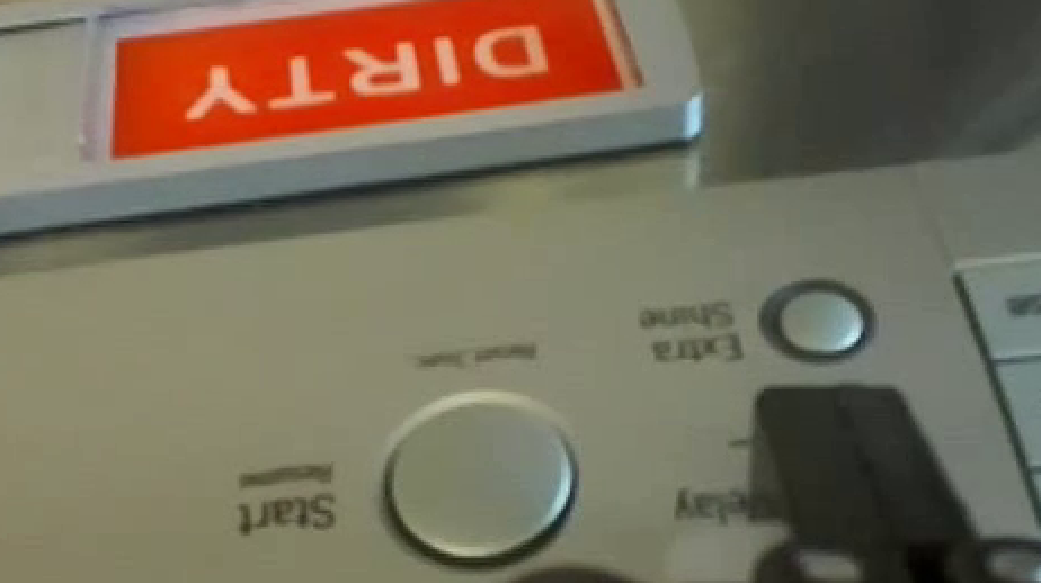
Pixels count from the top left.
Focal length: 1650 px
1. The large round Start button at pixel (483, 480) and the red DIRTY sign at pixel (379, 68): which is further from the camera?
red DIRTY sign
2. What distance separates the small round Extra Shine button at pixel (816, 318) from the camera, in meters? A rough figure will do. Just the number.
0.20
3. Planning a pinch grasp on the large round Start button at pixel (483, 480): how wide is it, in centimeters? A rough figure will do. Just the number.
2
